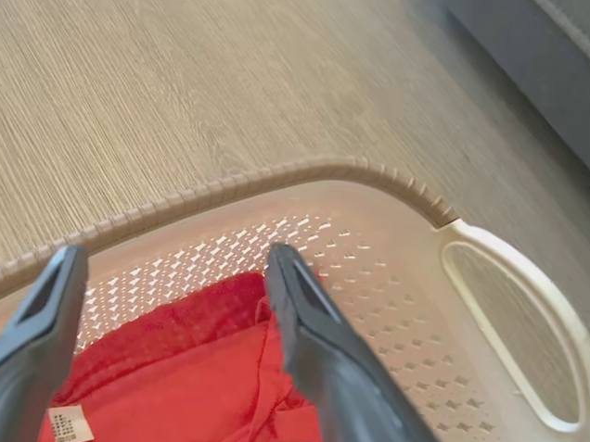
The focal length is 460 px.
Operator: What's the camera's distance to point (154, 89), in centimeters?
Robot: Approximately 39.0 centimeters.
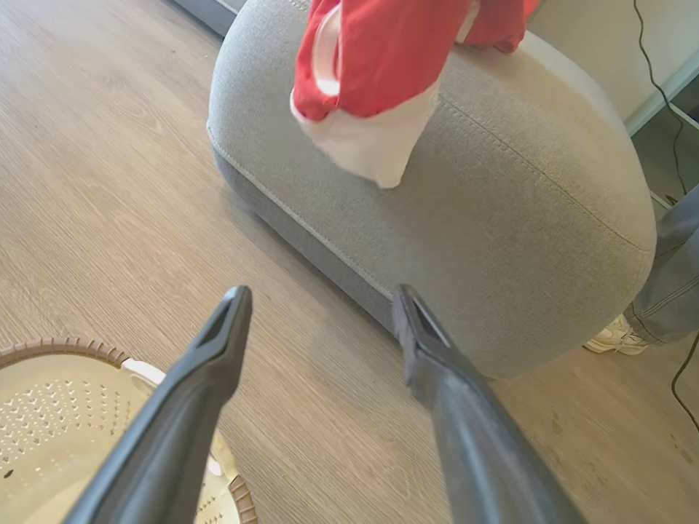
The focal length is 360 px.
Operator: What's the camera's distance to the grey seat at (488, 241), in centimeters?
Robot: Approximately 37.2 centimeters.
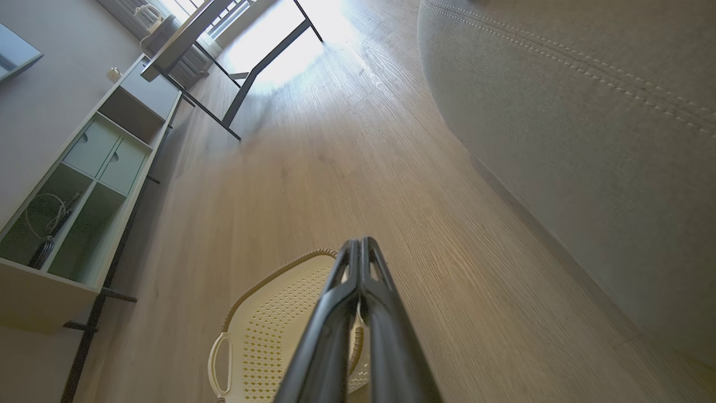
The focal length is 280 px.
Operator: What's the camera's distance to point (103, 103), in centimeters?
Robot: Approximately 158.1 centimeters.
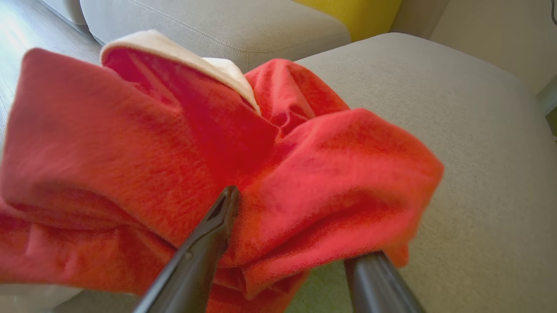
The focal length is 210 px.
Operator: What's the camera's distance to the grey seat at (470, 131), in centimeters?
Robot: Approximately 26.7 centimeters.
